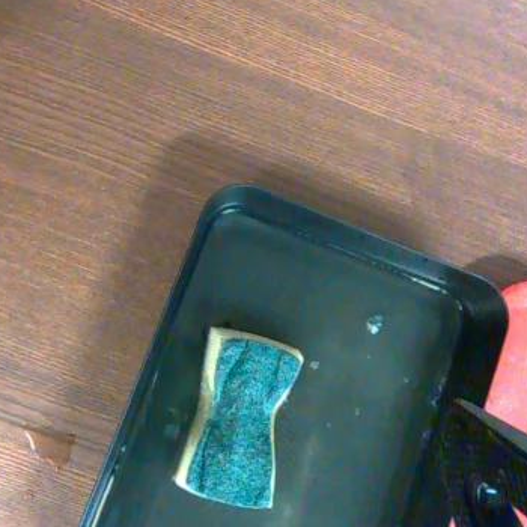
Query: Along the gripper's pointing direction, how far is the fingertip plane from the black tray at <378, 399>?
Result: Approximately 16.7 cm
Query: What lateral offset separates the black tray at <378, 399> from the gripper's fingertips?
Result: Right: 11.3 cm
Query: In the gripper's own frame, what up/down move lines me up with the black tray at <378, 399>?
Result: Down: 14.5 cm
